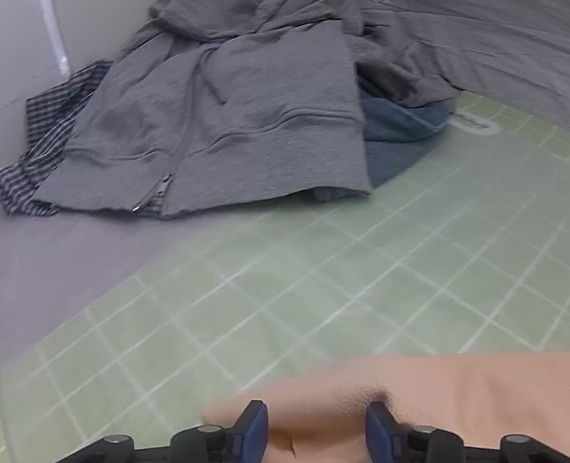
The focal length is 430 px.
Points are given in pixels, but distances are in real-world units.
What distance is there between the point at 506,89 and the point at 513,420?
483 mm

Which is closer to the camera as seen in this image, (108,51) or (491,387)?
(491,387)

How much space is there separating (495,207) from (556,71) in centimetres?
29.0

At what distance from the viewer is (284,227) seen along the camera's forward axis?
1.095ft

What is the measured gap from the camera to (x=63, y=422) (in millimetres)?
217

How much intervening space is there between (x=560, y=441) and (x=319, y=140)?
11.46 inches

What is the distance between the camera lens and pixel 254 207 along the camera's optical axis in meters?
0.360

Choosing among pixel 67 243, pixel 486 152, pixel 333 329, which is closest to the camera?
pixel 333 329

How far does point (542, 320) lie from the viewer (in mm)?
238

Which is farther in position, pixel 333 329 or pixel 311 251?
pixel 311 251

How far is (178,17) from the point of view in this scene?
1.661 ft

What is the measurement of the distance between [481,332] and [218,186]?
238 mm

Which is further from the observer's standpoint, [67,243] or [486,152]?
[486,152]

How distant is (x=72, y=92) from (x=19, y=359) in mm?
357

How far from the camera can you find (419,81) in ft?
1.492

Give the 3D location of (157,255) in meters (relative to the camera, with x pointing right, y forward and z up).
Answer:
(-0.101, 0.326, -0.016)

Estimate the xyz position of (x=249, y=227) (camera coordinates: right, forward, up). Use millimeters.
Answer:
(-29, 339, 4)

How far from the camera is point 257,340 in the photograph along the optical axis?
0.252 m

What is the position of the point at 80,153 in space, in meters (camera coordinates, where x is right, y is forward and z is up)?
(-0.231, 0.439, 0.097)

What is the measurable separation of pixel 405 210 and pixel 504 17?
1.241 ft

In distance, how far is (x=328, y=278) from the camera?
28.6 cm

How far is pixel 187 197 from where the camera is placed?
361mm

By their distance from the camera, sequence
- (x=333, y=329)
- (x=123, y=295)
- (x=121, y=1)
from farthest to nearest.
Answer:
(x=121, y=1) → (x=123, y=295) → (x=333, y=329)
